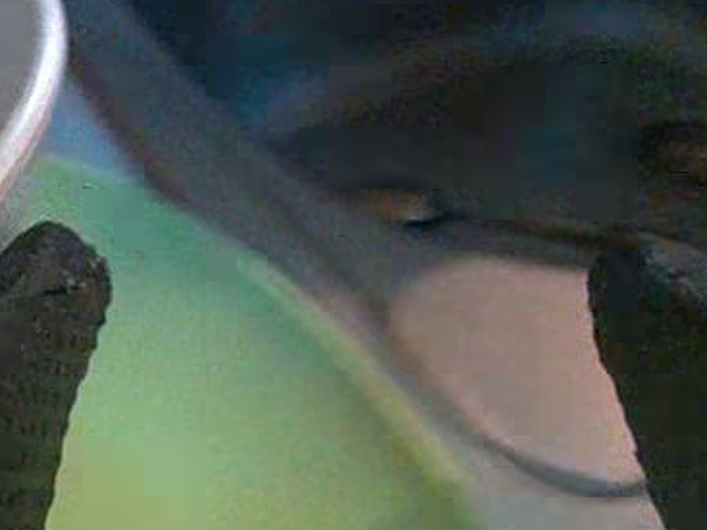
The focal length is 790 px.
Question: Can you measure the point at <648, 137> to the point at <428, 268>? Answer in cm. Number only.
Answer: 39

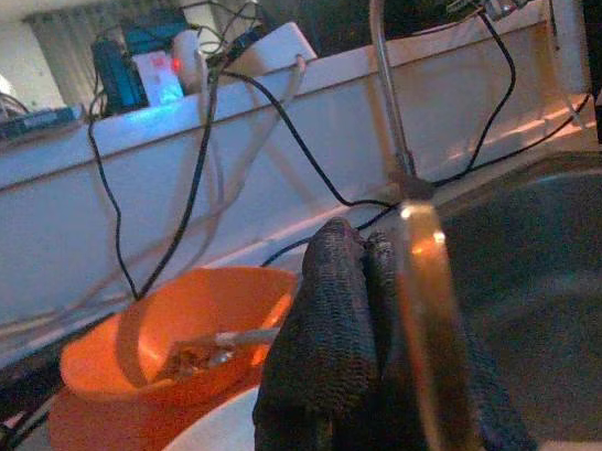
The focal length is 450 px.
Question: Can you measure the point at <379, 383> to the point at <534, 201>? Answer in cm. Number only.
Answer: 64

